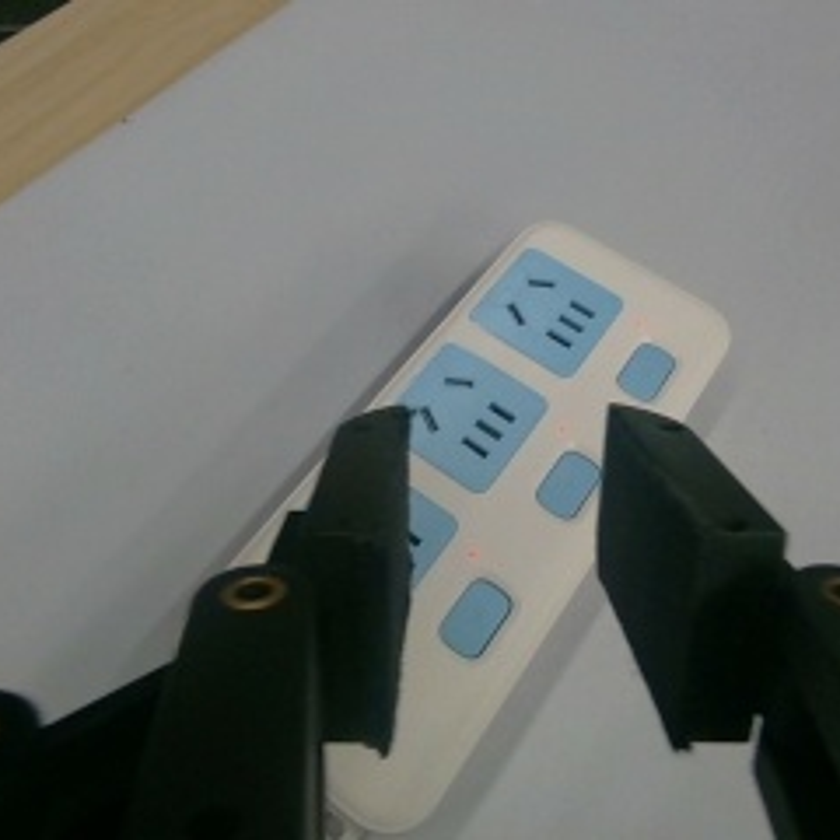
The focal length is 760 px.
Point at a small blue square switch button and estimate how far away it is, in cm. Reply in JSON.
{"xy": [481, 610], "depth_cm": 18.1}
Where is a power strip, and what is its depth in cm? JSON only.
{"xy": [568, 337], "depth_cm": 21.5}
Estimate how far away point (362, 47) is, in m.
0.309
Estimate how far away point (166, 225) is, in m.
0.263
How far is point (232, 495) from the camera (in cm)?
22.1
